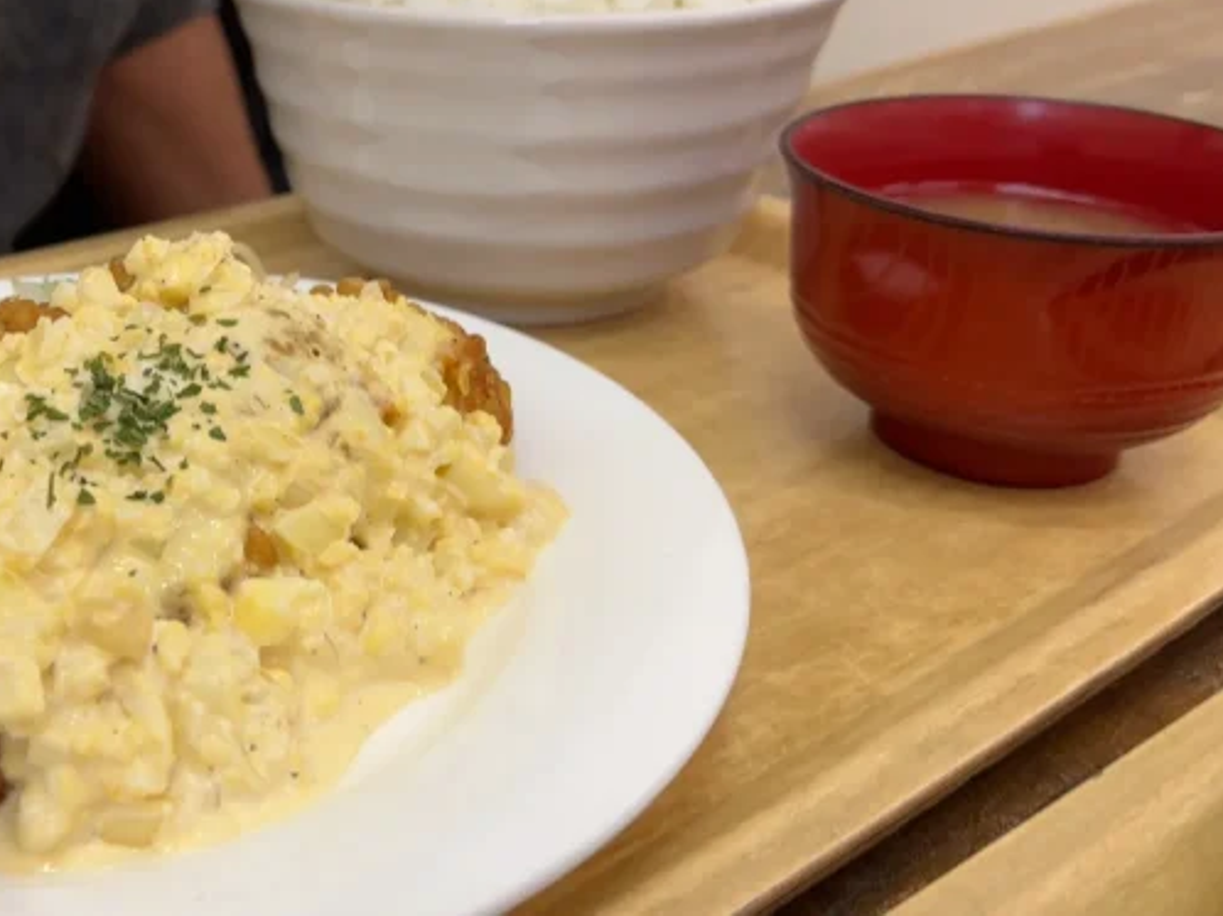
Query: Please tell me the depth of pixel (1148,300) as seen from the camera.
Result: Roughly 45.0 cm.
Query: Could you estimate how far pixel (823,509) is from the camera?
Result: Roughly 48.2 cm.
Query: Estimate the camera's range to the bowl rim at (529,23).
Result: Roughly 52.1 cm.
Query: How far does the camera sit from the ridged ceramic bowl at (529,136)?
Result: Roughly 53.8 cm.
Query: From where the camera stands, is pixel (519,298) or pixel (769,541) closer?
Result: Pixel (769,541).
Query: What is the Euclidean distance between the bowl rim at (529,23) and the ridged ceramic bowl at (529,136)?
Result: Roughly 3.1 cm.
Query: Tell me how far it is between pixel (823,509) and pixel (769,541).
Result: Roughly 2.1 cm.
